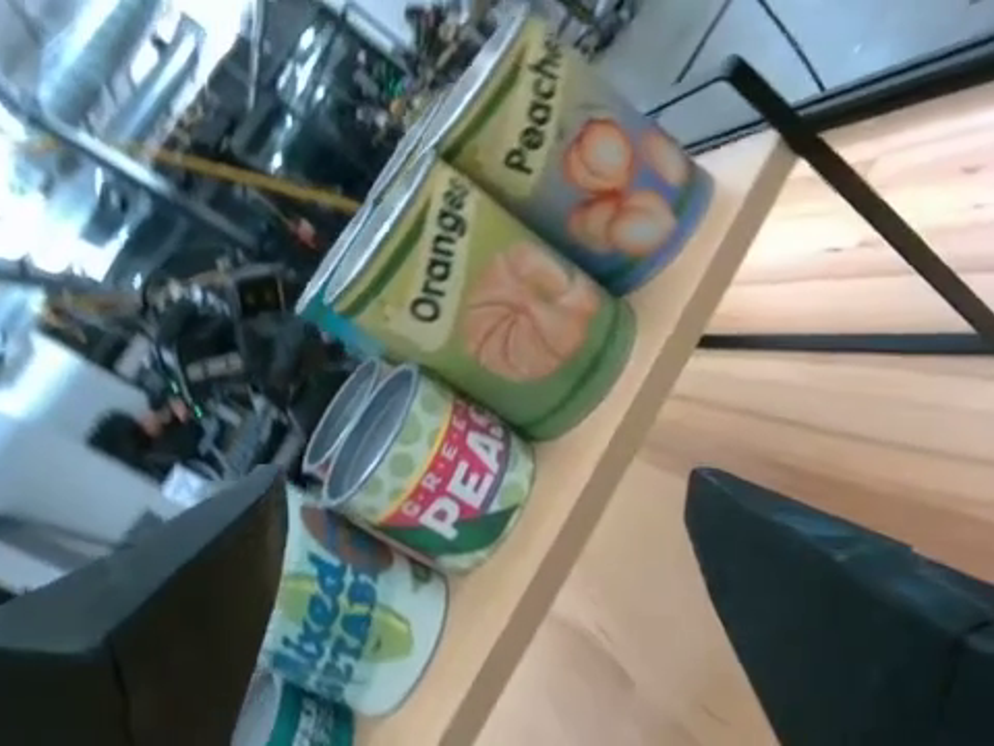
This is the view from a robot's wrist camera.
does the Peach can near (537, 131) fall within 10 cm of gripper tips
True or false?
false
